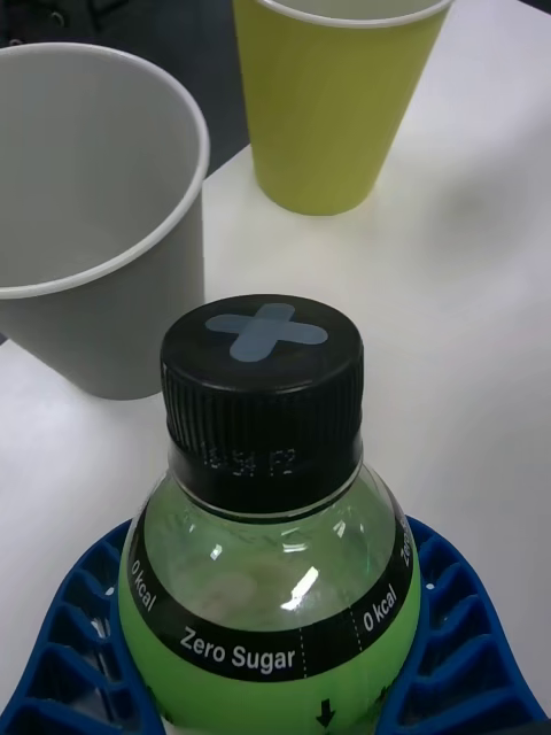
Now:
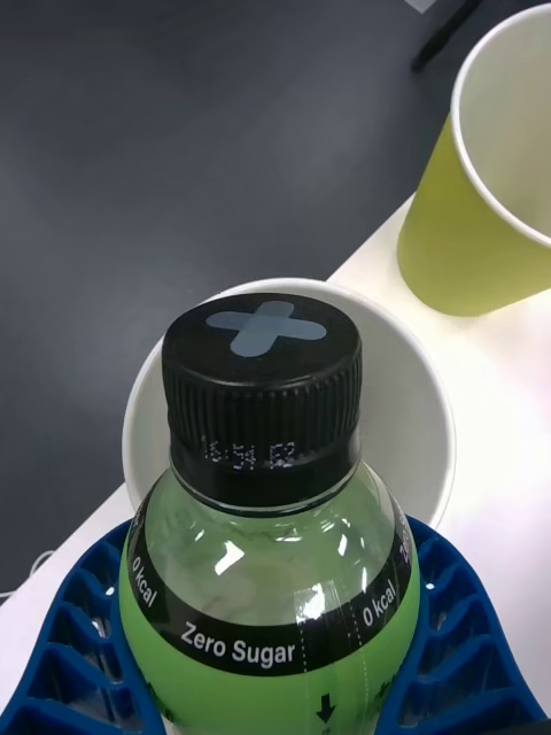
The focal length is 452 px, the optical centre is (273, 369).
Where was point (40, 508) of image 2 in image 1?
out of view
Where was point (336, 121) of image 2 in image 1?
hidden
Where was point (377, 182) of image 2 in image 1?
hidden
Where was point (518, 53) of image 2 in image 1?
out of view
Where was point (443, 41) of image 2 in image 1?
hidden
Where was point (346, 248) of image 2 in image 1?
hidden
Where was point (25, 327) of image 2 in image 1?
out of view
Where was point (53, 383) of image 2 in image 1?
out of view
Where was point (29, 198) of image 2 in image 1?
out of view
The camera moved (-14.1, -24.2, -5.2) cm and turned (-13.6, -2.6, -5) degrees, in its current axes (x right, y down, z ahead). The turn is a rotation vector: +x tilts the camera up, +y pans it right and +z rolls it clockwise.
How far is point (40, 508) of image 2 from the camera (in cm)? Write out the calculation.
Match in image 1: out of view, so can't triangulate
Depth by eye ≈ 119.8 cm
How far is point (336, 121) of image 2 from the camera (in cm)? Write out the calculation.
Match in image 1: hidden, so can't triangulate
Depth by eye ≈ 142.0 cm
